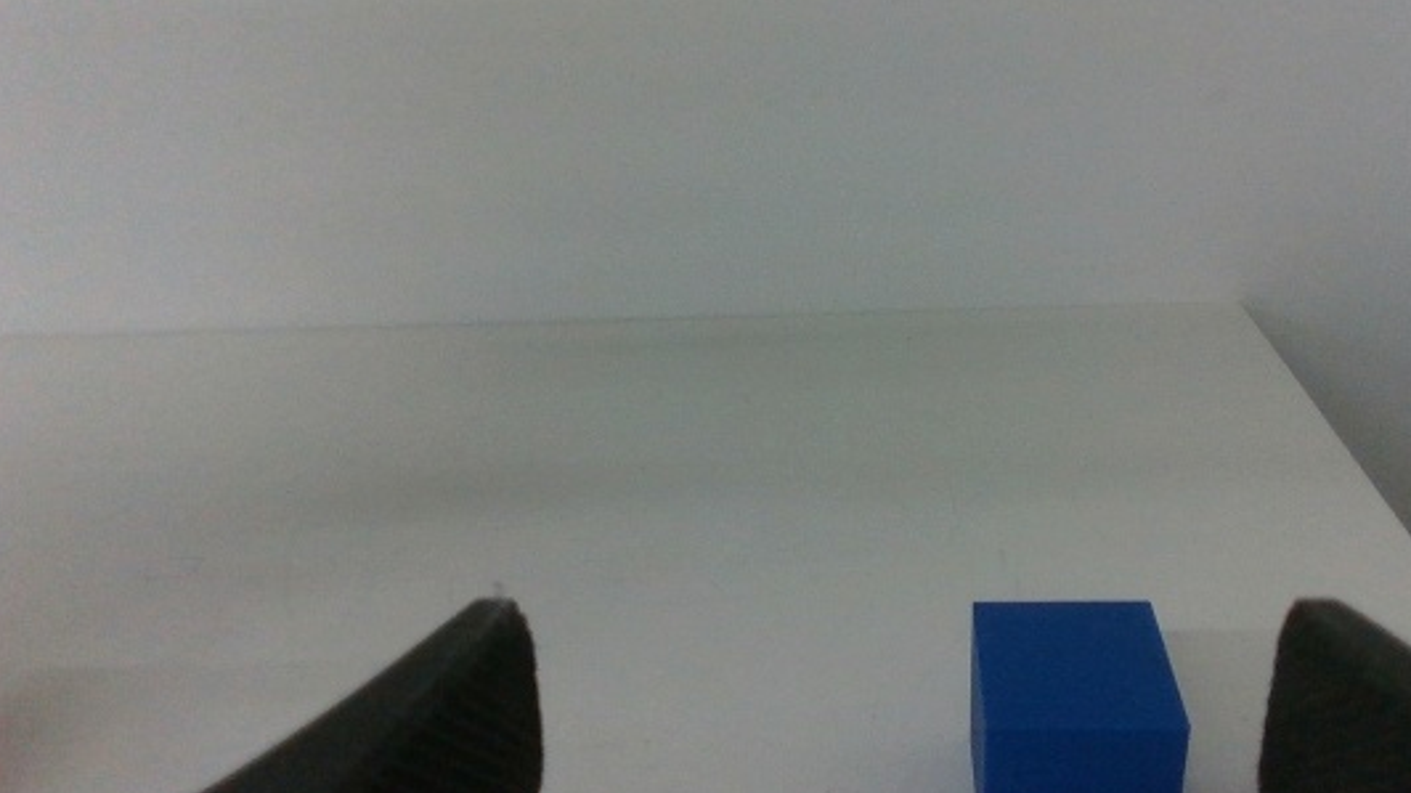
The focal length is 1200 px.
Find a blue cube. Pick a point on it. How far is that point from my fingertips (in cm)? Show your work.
Where the fingertips would meet: pixel (894, 700), depth ≈ 11.9 cm
Blue cube: pixel (1083, 730), depth ≈ 29.3 cm
Ahead = object depth - fingertip depth = 29.3 - 11.9 = 17.4 cm
Right of the fingertips ≈ 5.7 cm
Down from the fingertips ≈ 5.4 cm
Total distance = √(ahead² + right² + down²) = √(17.4² + 5.7² + 5.4²) = 19.1 cm
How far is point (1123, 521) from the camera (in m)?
0.466
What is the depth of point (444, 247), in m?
0.634
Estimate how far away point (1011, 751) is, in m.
0.297
